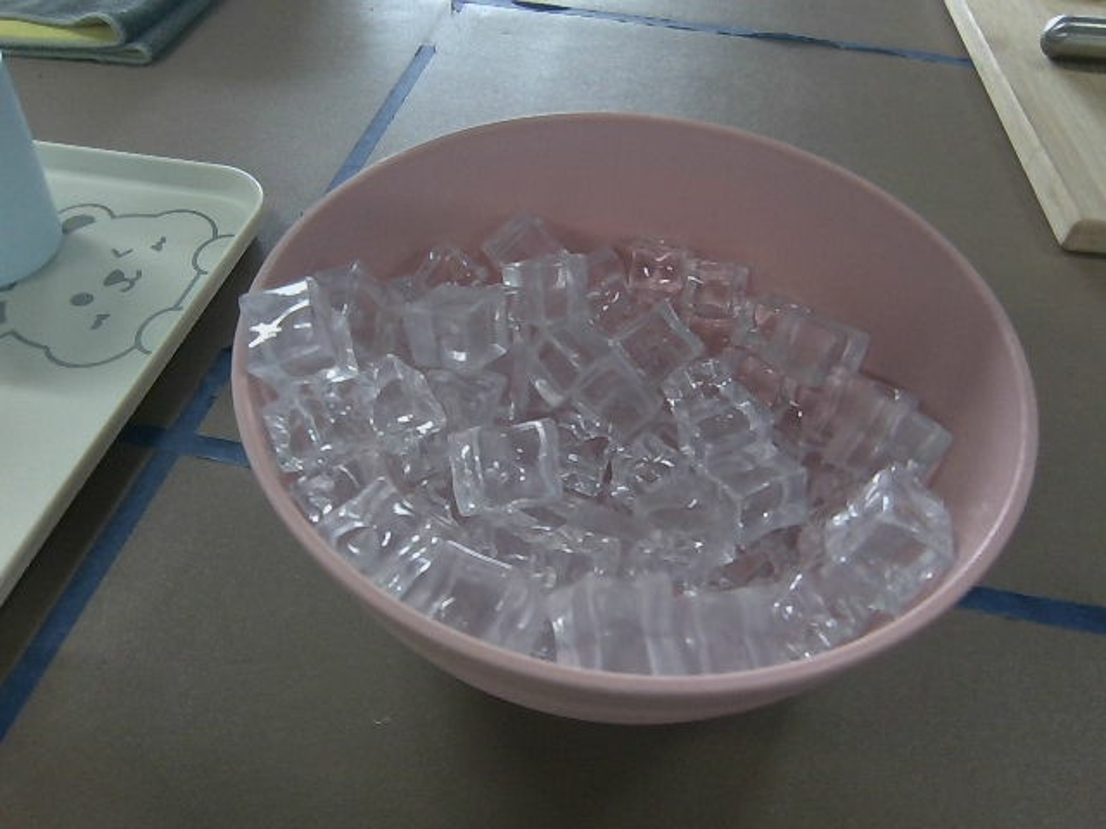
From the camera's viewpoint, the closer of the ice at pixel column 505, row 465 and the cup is the ice.
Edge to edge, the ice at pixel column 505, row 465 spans 2.9 centimetres.
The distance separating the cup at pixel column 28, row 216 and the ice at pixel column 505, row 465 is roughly 25.9 centimetres.
